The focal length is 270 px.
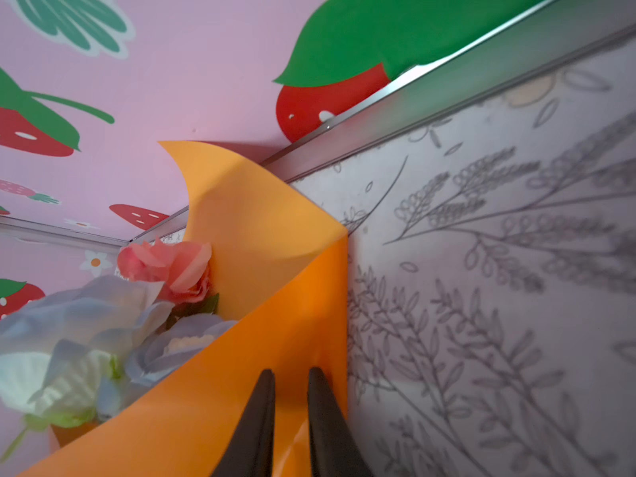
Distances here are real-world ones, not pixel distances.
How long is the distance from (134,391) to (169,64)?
14.2 cm

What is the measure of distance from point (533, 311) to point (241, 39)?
0.439 ft

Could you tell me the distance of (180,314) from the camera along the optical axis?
0.514ft

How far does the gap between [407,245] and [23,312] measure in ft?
0.497

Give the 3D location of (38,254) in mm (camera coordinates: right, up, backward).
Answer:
(-606, -33, -520)

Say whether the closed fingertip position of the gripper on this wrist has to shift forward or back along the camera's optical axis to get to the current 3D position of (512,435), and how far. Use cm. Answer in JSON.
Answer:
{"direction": "back", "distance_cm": 2.9}

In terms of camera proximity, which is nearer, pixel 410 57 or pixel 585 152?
pixel 585 152

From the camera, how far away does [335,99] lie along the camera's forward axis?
0.464 feet

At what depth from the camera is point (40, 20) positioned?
10.8 cm

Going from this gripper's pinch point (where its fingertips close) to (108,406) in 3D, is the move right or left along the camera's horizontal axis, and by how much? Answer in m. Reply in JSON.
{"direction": "left", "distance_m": 0.075}

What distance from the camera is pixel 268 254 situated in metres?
0.148

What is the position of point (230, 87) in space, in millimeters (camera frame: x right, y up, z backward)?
(-47, 75, -136)

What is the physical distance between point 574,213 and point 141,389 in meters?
0.152

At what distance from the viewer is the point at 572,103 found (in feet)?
0.233

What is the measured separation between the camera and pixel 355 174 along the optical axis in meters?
0.116

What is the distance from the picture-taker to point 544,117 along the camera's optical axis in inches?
2.93

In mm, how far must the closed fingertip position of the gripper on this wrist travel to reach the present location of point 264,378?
12

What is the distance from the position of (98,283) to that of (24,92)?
0.477 ft

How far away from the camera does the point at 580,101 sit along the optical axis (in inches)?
2.76

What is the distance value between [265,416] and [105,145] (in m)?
0.243

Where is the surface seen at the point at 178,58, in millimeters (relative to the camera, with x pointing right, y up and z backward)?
(-68, 82, -122)

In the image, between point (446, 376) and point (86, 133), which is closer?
point (446, 376)

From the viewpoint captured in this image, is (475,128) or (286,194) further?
(286,194)

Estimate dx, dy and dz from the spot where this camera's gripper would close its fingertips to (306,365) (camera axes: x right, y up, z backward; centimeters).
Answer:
(0.6, 0.5, -0.5)

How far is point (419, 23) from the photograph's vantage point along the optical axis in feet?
0.336

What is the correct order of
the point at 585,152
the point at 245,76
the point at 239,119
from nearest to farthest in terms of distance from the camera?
the point at 585,152, the point at 245,76, the point at 239,119

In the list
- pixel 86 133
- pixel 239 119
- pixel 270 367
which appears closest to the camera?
pixel 270 367
